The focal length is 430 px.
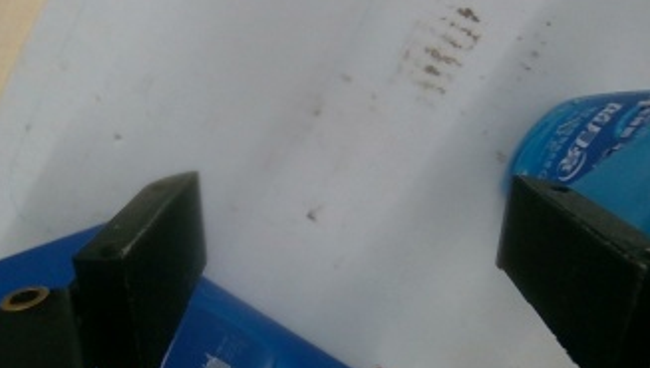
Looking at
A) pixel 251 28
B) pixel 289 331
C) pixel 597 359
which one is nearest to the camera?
pixel 597 359

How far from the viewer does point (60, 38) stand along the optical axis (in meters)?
0.31

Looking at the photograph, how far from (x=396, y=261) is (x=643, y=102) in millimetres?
180

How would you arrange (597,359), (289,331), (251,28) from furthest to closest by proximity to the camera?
(289,331)
(251,28)
(597,359)

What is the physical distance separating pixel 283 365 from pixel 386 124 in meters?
0.18

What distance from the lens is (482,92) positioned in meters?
0.31

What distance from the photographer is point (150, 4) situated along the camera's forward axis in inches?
11.96

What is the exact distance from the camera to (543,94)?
1.019 ft

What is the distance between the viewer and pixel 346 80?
0.31 meters

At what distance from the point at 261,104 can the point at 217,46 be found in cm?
5.1

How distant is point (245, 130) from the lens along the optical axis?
1.031ft

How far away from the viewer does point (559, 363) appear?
33.7 centimetres

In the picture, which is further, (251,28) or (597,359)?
(251,28)

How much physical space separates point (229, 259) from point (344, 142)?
12.4cm

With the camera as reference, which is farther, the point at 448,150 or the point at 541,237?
the point at 448,150

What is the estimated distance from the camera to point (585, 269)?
79 mm

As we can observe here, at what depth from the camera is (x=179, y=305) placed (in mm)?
91

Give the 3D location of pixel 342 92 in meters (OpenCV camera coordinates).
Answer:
(0.013, -0.066, 0.311)

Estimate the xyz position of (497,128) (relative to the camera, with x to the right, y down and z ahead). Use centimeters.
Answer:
(12.4, -4.0, 31.4)

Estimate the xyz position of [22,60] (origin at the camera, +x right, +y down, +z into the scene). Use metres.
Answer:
(-0.223, -0.091, 0.309)

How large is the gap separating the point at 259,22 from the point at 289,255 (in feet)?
0.56

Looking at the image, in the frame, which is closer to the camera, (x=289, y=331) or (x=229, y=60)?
(x=229, y=60)

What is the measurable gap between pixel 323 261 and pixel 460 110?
14.9 cm
